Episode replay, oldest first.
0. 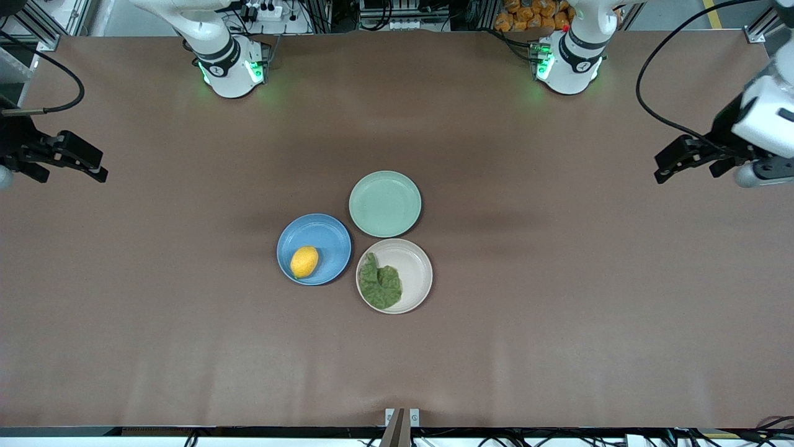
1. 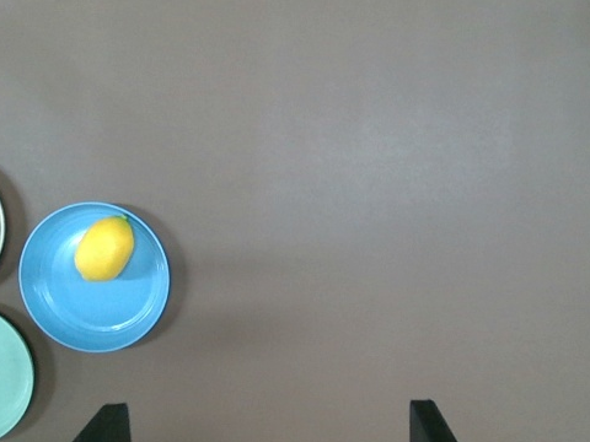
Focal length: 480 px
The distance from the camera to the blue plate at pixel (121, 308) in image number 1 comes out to 64 centimeters.
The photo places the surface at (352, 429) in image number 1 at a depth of 64 centimeters.
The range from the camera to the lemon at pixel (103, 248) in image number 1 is 58 centimeters.
